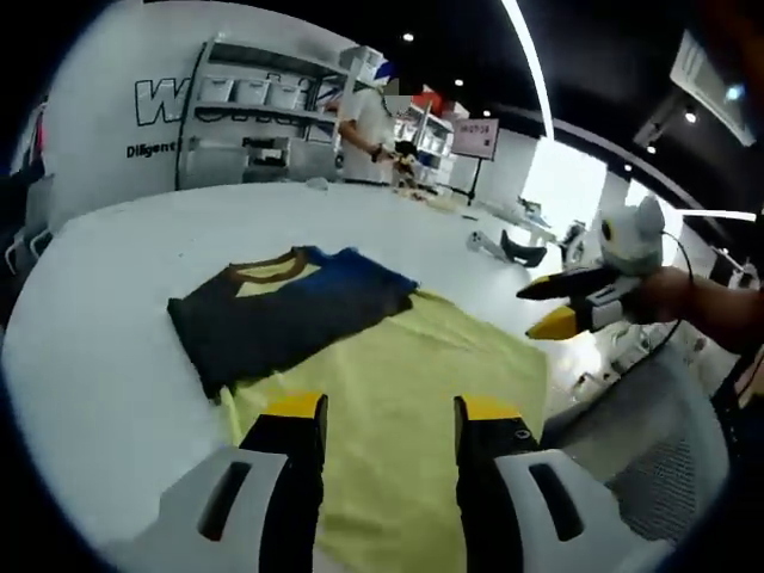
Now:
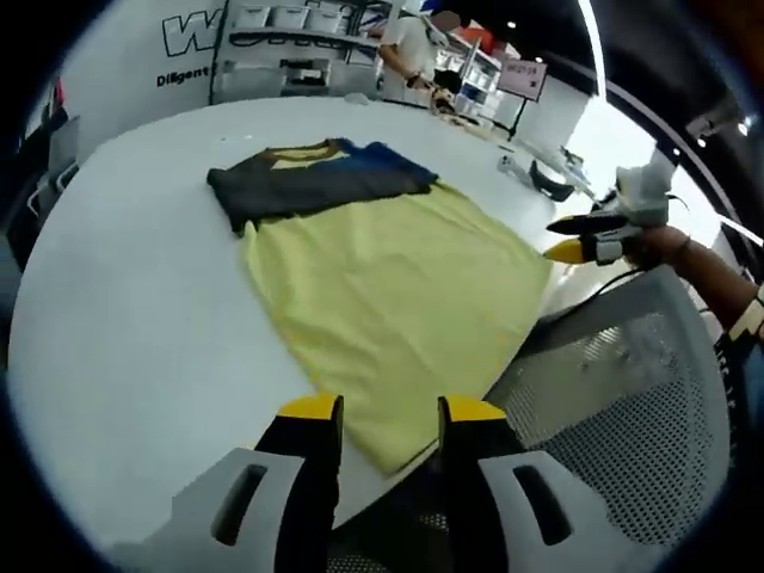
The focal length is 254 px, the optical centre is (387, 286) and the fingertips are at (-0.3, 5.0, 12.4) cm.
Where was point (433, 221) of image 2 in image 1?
[422, 346]
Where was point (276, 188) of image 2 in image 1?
[246, 330]
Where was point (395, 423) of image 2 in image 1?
out of view
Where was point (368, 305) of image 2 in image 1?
[375, 476]
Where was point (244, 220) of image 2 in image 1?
[217, 385]
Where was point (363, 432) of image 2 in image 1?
out of view
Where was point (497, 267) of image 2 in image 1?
[497, 388]
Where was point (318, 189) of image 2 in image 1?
[293, 327]
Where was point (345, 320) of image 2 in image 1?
[354, 497]
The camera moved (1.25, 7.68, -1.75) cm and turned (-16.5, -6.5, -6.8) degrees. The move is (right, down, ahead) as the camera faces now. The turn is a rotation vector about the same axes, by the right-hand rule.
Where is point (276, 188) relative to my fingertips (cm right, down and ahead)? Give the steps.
Same point in image 1: (246, 330)
Lens distortion: too large to triangulate
Depth by eye ≈ 27.1 cm
Right of the camera ≈ -13.6 cm
Down from the camera ≈ -11.9 cm
From the fingertips = (right, down, depth) − fingertips = (-13.6, -11.9, 27.1) − (-0.3, 5.0, 12.4) = (-13.3, -16.9, 14.7) cm
Between the fingers? no
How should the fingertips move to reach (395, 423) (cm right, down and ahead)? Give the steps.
Same point in image 1: out of view, so can't triangulate
Depth by eye ≈ 14.4 cm
Right of the camera ≈ 0.5 cm
Down from the camera ≈ 8.7 cm
From the fingertips = (right, down, depth) − fingertips = (0.5, 8.7, 14.4) − (-0.3, 5.0, 12.4) = (0.8, 3.7, 2.0) cm
Between the fingers? no
